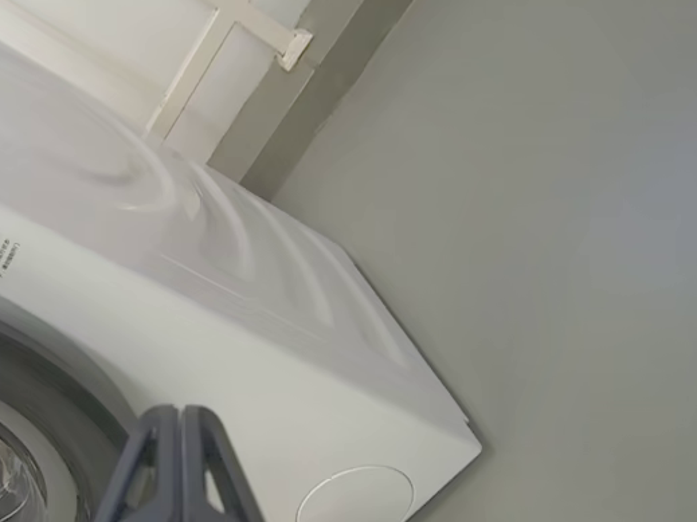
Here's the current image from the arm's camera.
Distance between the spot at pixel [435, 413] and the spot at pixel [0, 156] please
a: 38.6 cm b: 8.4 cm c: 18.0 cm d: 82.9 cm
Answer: a
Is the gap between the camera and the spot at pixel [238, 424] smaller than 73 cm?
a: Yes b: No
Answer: a
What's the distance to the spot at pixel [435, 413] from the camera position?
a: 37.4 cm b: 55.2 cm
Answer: b
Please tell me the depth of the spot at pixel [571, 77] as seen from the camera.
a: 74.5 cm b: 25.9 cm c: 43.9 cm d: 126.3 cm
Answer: a
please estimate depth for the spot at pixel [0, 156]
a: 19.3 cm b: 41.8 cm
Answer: b
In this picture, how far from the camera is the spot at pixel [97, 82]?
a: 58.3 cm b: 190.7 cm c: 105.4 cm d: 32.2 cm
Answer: c
